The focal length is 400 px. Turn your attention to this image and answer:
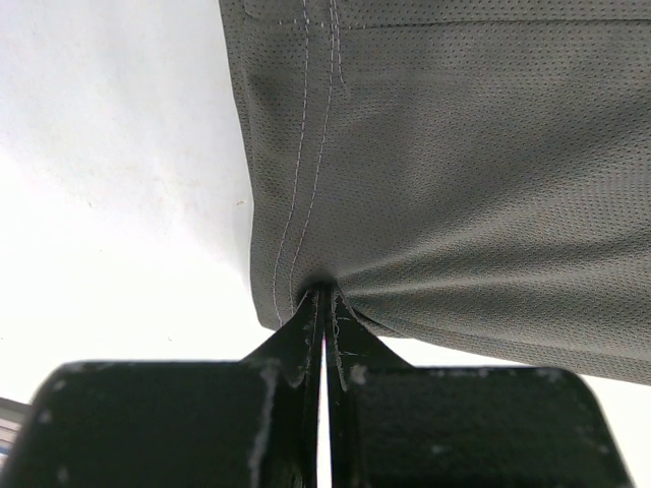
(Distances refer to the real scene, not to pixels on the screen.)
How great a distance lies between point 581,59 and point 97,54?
13.7cm

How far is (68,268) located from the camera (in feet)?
0.623

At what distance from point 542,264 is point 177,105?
128 millimetres

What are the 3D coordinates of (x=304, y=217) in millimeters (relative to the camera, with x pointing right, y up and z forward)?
(-8, 10, 136)

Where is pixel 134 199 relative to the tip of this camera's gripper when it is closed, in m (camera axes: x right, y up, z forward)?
(-0.074, 0.036, 0.005)

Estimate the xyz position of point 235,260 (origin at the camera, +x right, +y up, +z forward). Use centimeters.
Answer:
(-3.8, -0.5, 16.1)

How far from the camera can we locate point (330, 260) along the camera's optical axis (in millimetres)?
142

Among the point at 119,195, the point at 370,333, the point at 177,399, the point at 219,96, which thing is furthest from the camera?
the point at 119,195

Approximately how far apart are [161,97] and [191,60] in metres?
0.018

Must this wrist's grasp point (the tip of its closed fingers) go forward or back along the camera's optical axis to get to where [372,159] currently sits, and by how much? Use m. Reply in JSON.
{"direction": "back", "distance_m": 0.028}

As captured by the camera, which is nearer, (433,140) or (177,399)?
(177,399)

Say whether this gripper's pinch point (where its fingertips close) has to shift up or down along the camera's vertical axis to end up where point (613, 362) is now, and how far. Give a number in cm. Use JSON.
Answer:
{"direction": "down", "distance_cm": 2.3}

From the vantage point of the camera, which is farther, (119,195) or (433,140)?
(119,195)

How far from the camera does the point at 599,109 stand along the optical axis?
9.9 cm

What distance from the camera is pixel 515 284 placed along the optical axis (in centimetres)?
13.3

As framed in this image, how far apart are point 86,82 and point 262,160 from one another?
6.5 centimetres

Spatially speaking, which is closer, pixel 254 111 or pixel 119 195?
pixel 254 111

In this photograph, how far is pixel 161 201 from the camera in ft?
0.500

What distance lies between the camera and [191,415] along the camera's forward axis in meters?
0.032

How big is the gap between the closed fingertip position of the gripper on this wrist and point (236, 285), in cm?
4.3

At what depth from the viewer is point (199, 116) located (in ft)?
0.420

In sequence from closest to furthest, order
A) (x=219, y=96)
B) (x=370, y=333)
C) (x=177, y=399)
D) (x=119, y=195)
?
(x=177, y=399) < (x=370, y=333) < (x=219, y=96) < (x=119, y=195)

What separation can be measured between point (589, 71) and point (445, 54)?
0.035m

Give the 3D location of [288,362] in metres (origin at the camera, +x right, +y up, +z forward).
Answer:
(-0.008, -0.023, 0.080)

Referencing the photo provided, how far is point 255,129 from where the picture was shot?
0.121 metres

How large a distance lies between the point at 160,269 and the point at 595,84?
168 millimetres

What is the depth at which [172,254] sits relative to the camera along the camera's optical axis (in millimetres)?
168
